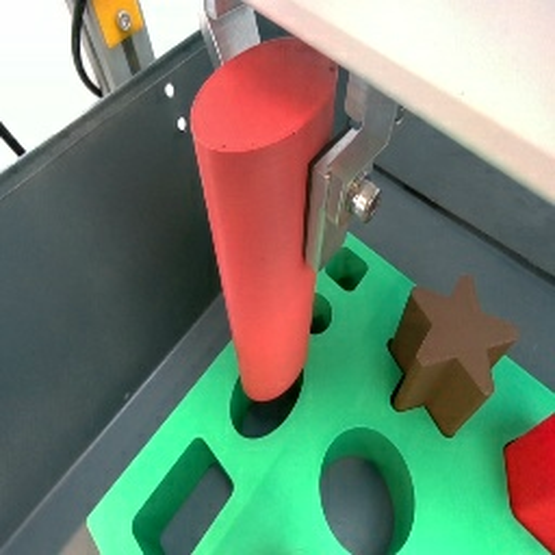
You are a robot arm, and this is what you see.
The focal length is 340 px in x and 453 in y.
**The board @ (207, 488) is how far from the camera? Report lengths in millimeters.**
238 millimeters

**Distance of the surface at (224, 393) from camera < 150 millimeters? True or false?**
false

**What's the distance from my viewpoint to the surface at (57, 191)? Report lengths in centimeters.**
20.1 centimeters

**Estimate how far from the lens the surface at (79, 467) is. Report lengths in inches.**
9.9 inches

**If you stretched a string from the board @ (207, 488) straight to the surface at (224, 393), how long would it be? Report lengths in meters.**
0.061 meters

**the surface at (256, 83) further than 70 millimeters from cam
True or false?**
true

